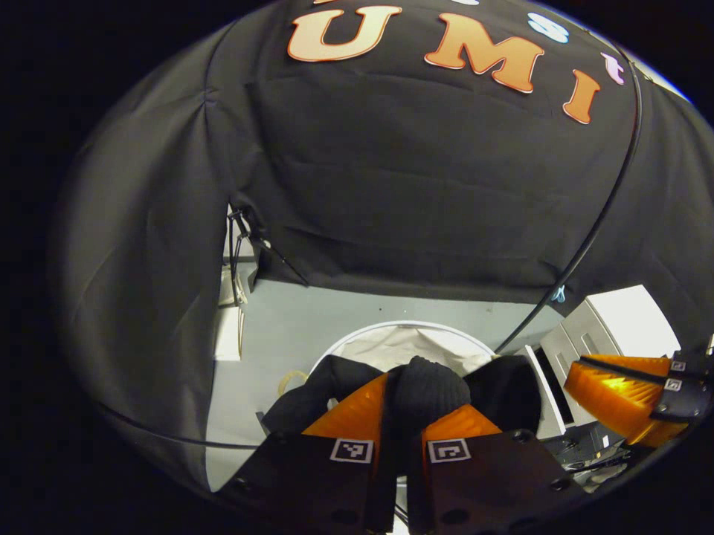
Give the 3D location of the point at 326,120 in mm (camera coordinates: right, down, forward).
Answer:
(-110, -474, 560)

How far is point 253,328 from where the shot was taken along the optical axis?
866mm

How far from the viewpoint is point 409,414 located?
0.278 ft

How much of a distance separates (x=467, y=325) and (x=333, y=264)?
2.124 feet

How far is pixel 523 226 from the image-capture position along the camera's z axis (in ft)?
2.26

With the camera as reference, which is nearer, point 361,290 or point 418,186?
point 418,186

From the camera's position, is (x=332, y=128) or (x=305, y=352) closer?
(x=332, y=128)

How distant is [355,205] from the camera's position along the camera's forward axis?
2.527ft

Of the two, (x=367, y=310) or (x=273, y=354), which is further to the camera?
(x=367, y=310)

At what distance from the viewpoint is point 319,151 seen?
0.64m

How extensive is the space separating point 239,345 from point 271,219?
0.55 m

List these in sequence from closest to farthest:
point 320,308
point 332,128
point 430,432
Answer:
point 430,432 < point 332,128 < point 320,308

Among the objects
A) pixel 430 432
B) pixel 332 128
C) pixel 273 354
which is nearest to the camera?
pixel 430 432

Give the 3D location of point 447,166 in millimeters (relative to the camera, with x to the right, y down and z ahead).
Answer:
(260, -355, 625)

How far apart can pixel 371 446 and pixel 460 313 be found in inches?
40.76

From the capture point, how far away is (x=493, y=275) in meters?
0.91

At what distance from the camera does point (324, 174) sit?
2.285ft

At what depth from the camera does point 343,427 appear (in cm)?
7.9

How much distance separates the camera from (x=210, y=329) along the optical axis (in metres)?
0.73

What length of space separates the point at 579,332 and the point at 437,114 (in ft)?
2.47

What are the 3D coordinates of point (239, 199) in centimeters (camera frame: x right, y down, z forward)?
(-42.7, -26.9, 74.5)

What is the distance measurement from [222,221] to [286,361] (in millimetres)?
596

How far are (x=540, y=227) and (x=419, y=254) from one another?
1.590 feet
